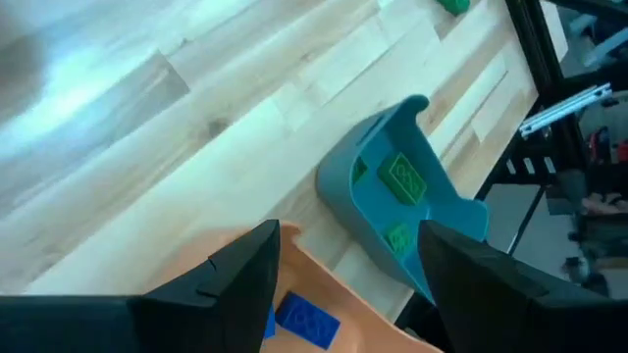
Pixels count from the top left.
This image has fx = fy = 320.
Measured against the blue block at (299,318) and the green block at (397,175), the gripper tips sit closer to the blue block.
